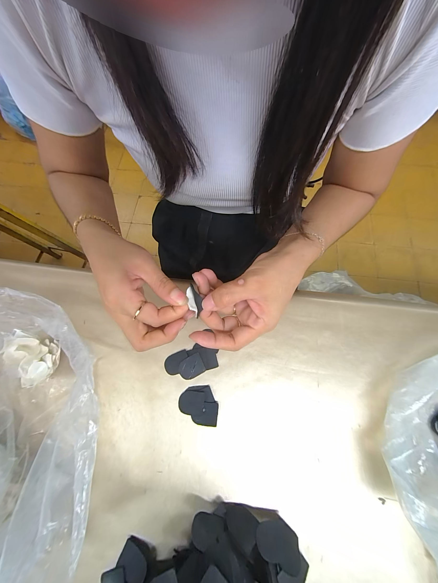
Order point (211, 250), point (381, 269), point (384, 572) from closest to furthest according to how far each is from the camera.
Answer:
point (384, 572) → point (211, 250) → point (381, 269)

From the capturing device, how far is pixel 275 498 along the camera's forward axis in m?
0.236

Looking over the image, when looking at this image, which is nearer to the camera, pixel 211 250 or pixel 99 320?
pixel 99 320

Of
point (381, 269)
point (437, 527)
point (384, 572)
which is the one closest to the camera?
point (437, 527)

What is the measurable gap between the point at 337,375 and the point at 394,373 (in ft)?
0.232

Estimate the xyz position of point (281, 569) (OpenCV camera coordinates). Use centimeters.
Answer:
(6.1, 26.8, 19.6)

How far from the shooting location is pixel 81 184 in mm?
288

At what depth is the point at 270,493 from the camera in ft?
0.780

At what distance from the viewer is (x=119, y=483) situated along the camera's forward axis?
24.2 centimetres

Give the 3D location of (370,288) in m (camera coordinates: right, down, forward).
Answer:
(0.792, -0.017, 1.062)

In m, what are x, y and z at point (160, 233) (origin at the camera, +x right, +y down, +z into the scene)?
(-0.135, -0.133, 0.466)

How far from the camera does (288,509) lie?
0.761ft

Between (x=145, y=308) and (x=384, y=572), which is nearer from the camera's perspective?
(x=145, y=308)

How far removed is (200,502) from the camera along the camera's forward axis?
232 millimetres

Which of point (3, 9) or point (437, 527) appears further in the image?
point (437, 527)

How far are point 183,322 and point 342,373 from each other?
0.749 feet

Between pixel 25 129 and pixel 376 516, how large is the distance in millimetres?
2261

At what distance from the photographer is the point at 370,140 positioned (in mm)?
204

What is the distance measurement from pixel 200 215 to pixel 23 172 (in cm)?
176.8

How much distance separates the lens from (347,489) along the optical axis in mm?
237

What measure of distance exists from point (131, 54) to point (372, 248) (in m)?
1.369

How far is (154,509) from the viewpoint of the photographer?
9.18 inches

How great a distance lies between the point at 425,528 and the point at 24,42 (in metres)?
0.528
